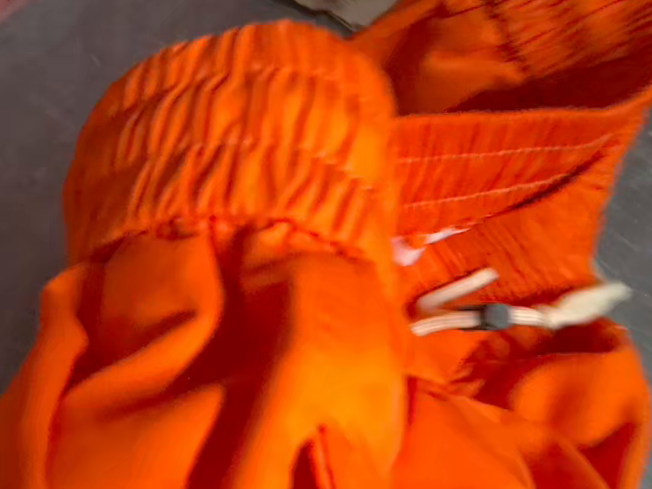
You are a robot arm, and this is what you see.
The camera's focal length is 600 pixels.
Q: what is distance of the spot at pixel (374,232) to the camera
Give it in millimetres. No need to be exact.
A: 118 mm
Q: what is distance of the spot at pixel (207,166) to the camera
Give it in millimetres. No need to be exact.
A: 111 mm
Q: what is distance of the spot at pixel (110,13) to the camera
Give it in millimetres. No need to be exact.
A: 553 mm
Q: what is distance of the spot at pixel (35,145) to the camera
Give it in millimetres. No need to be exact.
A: 479 mm
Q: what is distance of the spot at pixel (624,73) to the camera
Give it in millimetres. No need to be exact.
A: 214 mm
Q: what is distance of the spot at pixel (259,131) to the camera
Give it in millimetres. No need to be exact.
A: 114 mm
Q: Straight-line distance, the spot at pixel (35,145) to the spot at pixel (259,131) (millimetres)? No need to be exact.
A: 440 mm
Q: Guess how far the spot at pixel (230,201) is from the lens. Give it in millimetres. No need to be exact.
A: 107 mm
